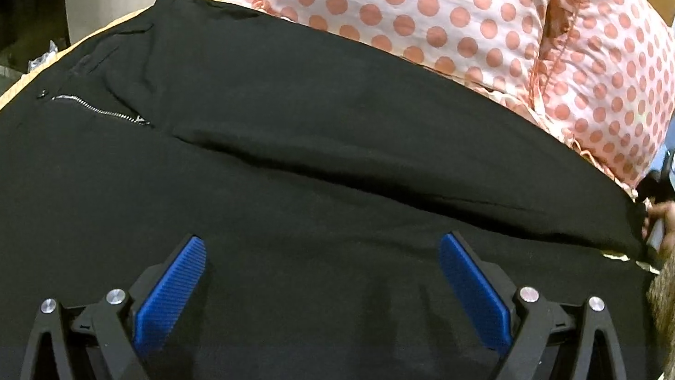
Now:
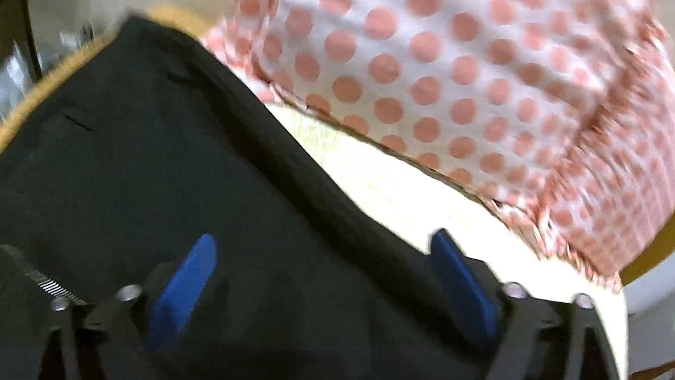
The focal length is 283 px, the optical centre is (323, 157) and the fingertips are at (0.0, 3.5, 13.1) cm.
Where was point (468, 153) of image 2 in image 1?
[443, 41]
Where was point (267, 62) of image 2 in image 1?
[277, 3]
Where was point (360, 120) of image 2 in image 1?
[351, 28]
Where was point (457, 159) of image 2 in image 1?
[436, 48]
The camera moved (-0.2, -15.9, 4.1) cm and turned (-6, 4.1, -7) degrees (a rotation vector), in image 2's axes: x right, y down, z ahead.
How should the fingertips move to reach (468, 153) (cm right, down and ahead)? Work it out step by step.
Same point in image 1: (443, 41)
Lens distortion: too large to triangulate
Depth ≈ 27.2 cm
Right of the camera ≈ 15.4 cm
Down from the camera ≈ -0.4 cm
From the fingertips = (right, down, depth) - fingertips = (15.4, -0.4, 27.2) - (0.0, 3.5, 13.1) = (15.4, -3.9, 14.1) cm
Would closing now pinch that exact spot? no
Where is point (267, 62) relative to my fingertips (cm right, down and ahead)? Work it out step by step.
Same point in image 1: (277, 3)
Lens distortion: too large to triangulate
Depth ≈ 27.6 cm
Right of the camera ≈ -5.8 cm
Down from the camera ≈ -9.7 cm
From the fingertips = (right, down, depth) - fingertips = (-5.8, -9.7, 27.6) - (0.0, 3.5, 13.1) = (-5.8, -13.2, 14.5) cm
Would closing now pinch that exact spot? no
